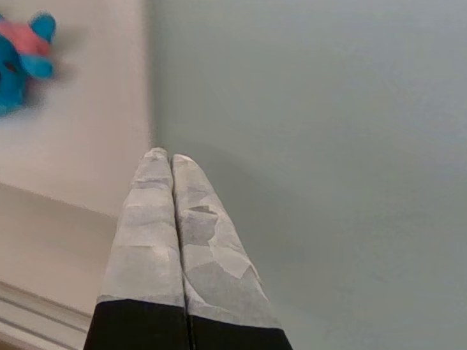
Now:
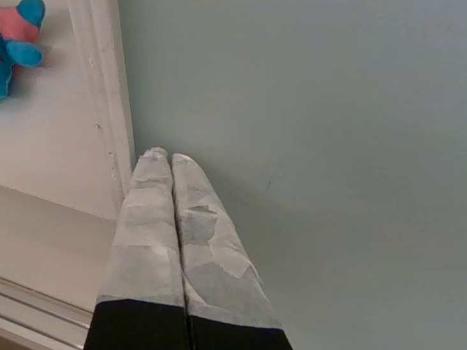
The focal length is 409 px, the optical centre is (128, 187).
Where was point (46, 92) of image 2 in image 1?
[57, 102]
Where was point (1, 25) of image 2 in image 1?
[15, 40]
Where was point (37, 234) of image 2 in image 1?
[42, 242]
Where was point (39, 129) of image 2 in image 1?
[50, 136]
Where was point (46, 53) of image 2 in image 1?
[57, 67]
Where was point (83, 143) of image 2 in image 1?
[92, 149]
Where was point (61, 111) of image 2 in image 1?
[71, 120]
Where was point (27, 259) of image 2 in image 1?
[32, 266]
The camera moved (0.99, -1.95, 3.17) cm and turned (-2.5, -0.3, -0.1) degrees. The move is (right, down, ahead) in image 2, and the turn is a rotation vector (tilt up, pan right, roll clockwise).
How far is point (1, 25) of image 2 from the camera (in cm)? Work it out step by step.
Same point in image 1: (15, 40)
Lens distortion: small
With the camera's turn undone = (15, 40) rotated by (2.5, 0.3, 0.1) degrees = (16, 20)
Disparity in x = 16 - 1 = 15 px
Pixels from centre = 16 - 128 = -112 px
Depth = (focal length · move right - pixels from centre · move ahead) / disparity = (409 · 0.99 - (-112) · 3.17) / 15 = (404.91 - (-355.04)) / 15 = 759.95 / 15 = 50.7 cm
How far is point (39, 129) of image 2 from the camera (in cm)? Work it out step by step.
Same point in image 1: (50, 136)
Lens distortion: small
With the camera's turn undone = (50, 136) rotated by (2.5, 0.3, 0.1) degrees = (52, 118)
Disparity in x = 52 - 39 = 13 px
Pixels from centre = 52 - 128 = -76 px
Depth = (focal length · move right - pixels from centre · move ahead) / disparity = (409 · 0.99 - (-76) · 3.17) / 13 = (404.91 - (-240.92)) / 13 = 645.83 / 13 = 49.7 cm
